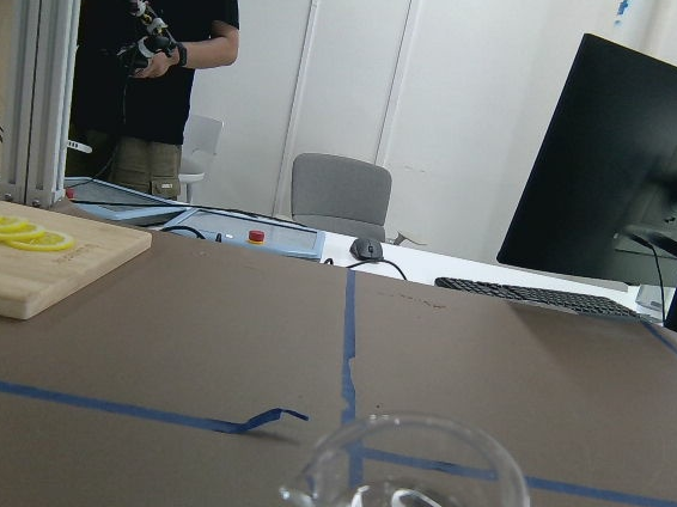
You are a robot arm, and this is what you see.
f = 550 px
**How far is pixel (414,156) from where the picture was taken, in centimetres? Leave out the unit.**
257.2

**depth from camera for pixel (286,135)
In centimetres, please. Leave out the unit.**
254.7

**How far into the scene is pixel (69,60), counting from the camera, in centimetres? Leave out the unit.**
64.6

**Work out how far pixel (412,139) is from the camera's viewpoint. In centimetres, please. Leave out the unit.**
255.2

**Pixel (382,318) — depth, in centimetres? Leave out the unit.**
56.4

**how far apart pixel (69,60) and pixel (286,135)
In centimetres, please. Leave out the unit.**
192.8

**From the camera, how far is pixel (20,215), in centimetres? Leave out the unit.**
58.9

